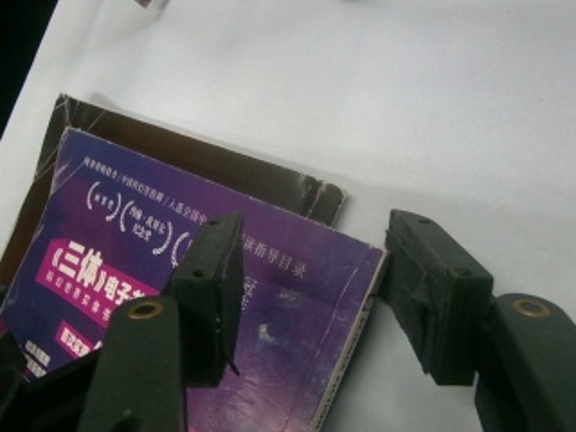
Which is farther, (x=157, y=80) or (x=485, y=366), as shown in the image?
(x=157, y=80)

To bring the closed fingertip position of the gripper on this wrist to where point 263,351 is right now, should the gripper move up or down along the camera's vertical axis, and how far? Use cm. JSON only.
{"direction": "down", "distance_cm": 2.8}

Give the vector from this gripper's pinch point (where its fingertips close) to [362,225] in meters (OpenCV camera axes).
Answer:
(0.016, -0.004, 0.007)

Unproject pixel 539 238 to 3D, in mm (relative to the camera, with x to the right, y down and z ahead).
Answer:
(59, 5, 93)

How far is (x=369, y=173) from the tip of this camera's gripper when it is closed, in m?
0.03

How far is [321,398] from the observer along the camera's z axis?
0.11 m

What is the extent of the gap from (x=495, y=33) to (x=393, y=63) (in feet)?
0.10

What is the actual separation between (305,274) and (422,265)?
3.1 cm

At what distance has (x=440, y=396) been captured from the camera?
9.6 centimetres

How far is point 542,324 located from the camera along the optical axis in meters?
0.06

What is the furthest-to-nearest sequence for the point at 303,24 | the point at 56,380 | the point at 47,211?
1. the point at 47,211
2. the point at 303,24
3. the point at 56,380

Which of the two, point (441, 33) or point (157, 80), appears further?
point (157, 80)

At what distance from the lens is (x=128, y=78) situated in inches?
8.88

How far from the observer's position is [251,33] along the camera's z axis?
17.2cm

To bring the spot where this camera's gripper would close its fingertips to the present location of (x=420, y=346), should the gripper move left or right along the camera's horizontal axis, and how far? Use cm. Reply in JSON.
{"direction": "right", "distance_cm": 2.0}

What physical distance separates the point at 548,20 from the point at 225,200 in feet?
0.34

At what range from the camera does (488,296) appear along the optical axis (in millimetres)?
68

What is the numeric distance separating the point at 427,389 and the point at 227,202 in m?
0.08

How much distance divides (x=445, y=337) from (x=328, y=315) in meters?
0.03

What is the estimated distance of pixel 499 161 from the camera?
102mm

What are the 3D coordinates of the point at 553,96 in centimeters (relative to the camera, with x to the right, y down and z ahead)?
(6.7, -3.0, 9.9)

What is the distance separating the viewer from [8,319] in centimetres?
19.9

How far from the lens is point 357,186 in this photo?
123 millimetres

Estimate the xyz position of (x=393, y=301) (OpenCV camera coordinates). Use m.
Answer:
(0.025, 0.020, 0.092)

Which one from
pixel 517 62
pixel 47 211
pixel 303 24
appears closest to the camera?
pixel 517 62

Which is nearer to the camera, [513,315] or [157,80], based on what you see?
[513,315]
